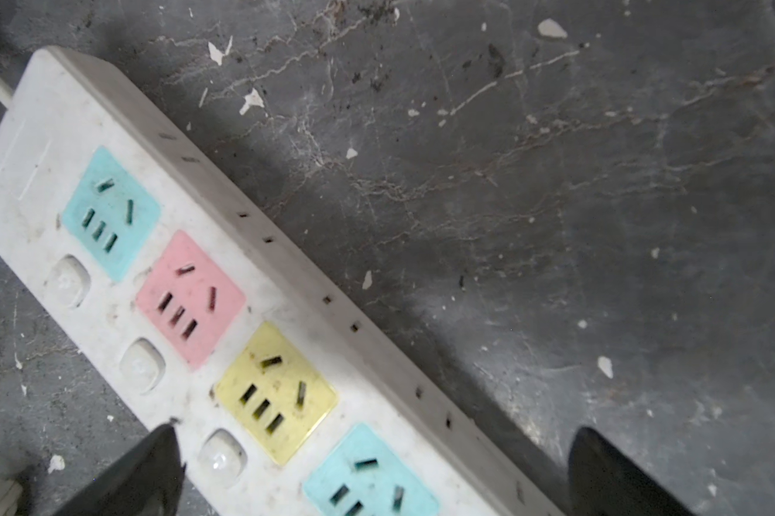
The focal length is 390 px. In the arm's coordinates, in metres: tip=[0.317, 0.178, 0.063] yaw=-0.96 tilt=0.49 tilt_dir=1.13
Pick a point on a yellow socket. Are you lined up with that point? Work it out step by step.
Yellow socket: pixel (273, 392)
Where the gripper would land: (404, 392)
Offset right in the picture ≈ -0.043 m
Offset up in the picture ≈ -0.003 m
Picture right, in the arm's axes = (cos(yaw), sin(yaw)) = (cos(-0.96), sin(-0.96)) = (0.574, -0.819)
Picture up, in the arm's axes = (-sin(yaw), cos(yaw)) = (0.819, 0.574)
Move = offset right × picture right + offset up × picture up = -0.043 × (0.574, -0.819) + (-0.003) × (0.819, 0.574) = (-0.027, 0.033) m
Target = tip + move = (0.317, 0.178) + (-0.027, 0.033) = (0.290, 0.211) m
Distance to move = √((-0.027)² + 0.033²) = 0.043 m
Lined up (within 0.02 m)? 0.043 ≥ 0.02, so no
